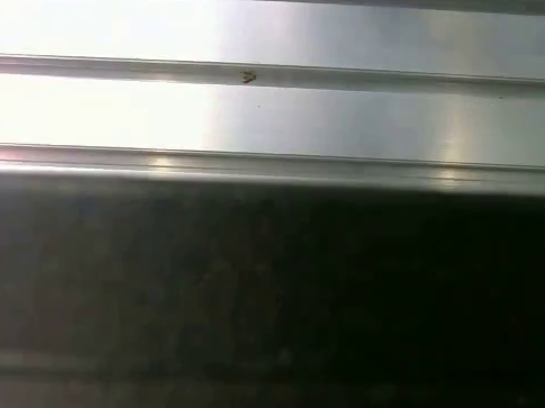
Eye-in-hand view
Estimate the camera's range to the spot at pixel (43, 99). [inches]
8.0 inches
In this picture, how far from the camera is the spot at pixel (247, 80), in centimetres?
20.4 centimetres
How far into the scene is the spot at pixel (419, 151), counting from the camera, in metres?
0.197 metres
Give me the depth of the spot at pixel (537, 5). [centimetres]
20.6 centimetres
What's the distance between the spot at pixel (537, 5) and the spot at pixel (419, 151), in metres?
0.092 metres
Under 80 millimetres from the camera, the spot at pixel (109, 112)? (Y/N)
N
